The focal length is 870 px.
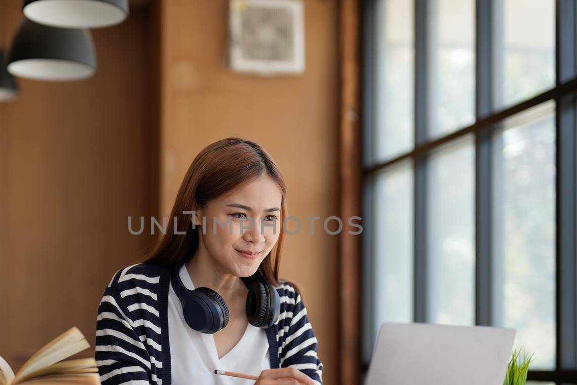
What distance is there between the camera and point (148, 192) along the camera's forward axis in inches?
199

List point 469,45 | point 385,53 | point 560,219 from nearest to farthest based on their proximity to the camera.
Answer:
point 560,219, point 469,45, point 385,53

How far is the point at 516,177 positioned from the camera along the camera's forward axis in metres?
3.34

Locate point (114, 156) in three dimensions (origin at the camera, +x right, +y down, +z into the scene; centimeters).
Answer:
(-103, -21, 511)

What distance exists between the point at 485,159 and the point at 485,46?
0.46 metres

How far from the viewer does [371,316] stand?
15.3 feet

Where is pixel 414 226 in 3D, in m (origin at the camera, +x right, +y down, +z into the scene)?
(0.60, 0.16, 4.16)

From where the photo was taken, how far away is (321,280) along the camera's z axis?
4.74 meters

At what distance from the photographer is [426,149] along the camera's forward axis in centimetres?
404

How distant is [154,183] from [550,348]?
2.51 meters

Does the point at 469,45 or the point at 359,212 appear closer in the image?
the point at 469,45

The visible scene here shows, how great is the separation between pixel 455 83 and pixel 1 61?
2.34 metres

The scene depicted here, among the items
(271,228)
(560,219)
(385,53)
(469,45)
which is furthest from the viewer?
(385,53)

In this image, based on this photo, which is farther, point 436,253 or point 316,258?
point 316,258

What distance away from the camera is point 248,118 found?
15.4 feet

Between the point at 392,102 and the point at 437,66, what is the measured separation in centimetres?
52

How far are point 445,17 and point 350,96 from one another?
36.4 inches

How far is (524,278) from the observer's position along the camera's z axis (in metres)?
3.24

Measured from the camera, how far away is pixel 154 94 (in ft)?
16.1

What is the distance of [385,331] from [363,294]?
3552 mm

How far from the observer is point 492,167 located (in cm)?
353

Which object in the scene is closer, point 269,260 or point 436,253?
point 269,260

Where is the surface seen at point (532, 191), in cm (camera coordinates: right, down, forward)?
(88, 0, 320)
